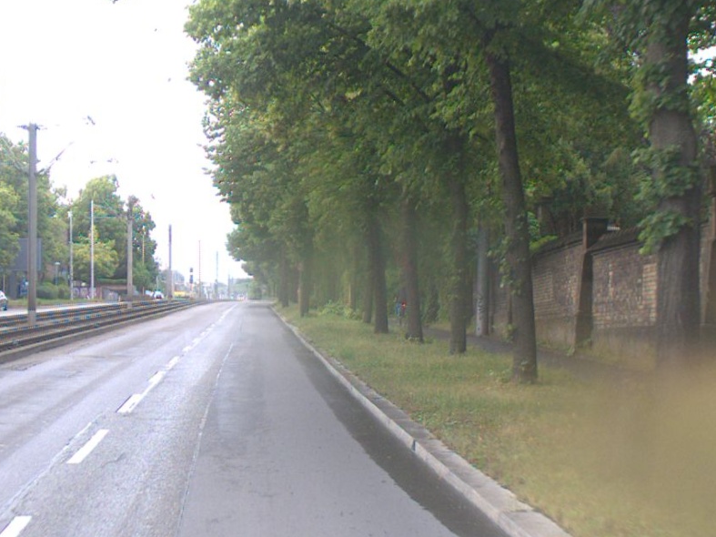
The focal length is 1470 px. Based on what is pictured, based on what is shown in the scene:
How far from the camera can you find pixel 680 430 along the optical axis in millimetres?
13437

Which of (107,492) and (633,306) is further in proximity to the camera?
(633,306)

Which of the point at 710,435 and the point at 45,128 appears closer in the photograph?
the point at 710,435

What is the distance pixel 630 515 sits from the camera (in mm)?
8755

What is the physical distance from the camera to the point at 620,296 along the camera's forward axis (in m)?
30.0

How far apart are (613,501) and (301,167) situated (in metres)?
34.1

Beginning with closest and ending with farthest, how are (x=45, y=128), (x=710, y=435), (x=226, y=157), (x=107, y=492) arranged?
(x=107, y=492) < (x=710, y=435) < (x=226, y=157) < (x=45, y=128)

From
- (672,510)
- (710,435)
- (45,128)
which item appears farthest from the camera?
(45,128)

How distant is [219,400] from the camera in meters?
20.2

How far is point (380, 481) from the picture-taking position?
12.0 m

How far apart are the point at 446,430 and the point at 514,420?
0.75 metres

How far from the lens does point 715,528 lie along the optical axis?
8316 mm

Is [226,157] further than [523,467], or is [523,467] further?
[226,157]

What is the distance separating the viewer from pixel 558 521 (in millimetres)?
9326

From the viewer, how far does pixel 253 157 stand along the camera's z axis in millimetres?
44618

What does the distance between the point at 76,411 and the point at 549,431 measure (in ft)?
21.9

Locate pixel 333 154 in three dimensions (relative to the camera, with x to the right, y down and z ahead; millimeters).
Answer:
(-642, -2744, 37273)

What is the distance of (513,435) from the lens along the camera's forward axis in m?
13.7

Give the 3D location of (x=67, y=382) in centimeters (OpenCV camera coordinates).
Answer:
(-463, 174, 2314)

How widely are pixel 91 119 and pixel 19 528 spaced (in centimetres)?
4742

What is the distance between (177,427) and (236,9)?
41.4 ft

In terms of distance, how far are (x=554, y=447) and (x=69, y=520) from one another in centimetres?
468

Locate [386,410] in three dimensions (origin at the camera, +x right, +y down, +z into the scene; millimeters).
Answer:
(326, 1610, 17642)
